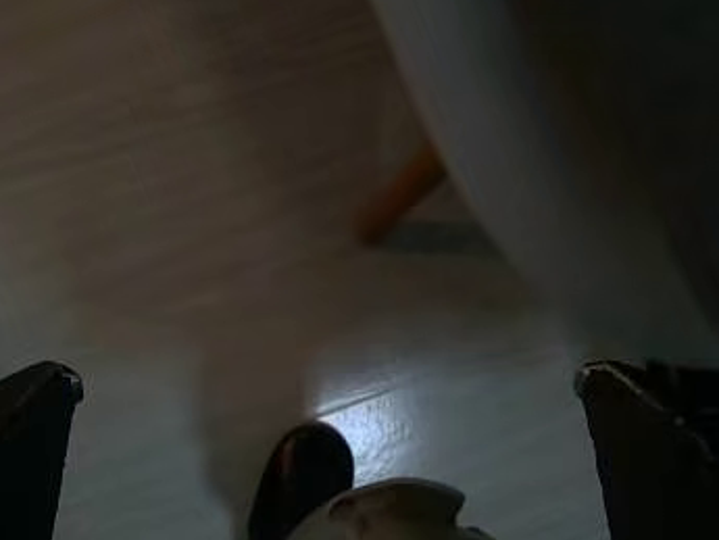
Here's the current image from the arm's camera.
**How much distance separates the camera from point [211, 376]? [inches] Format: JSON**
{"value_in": 23.8}

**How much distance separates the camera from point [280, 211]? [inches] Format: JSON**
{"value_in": 23.9}

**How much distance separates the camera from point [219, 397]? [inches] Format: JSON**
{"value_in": 23.9}

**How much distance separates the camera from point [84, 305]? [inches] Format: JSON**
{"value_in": 23.4}

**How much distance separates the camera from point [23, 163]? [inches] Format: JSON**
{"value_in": 23.0}

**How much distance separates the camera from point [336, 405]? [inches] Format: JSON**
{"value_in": 24.4}

